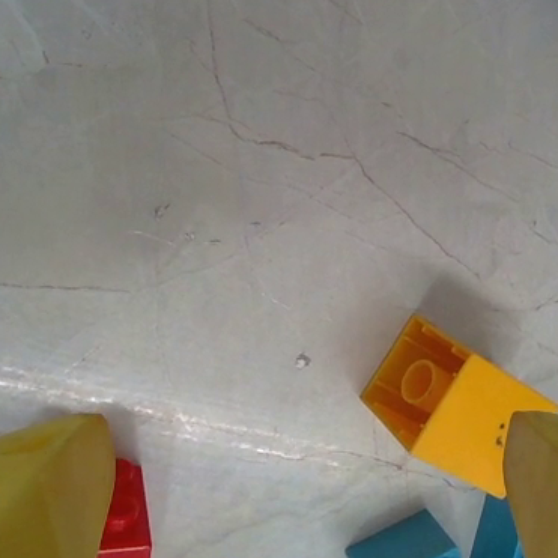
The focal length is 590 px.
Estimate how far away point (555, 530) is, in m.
0.076
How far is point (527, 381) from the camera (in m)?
0.204
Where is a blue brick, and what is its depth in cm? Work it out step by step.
Position in the image: (412, 549)
Edge pixels: (352, 545), (454, 545)
Size in the image = 454 - 352 = 102 px
Real size: about 3.3 cm
Distance = focal length * real size / size in the image = 590 * 3.3 / 102 = 19.1 cm
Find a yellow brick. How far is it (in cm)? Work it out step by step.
Position in the image: (439, 396)
Edge pixels: (423, 459), (487, 361)
Size in the image = sqrt((487 - 423)^2 + (459 - 361)^2) = 117 px
Real size: about 3.1 cm
Distance = focal length * real size / size in the image = 590 * 3.1 / 117 = 15.6 cm
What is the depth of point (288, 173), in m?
0.161
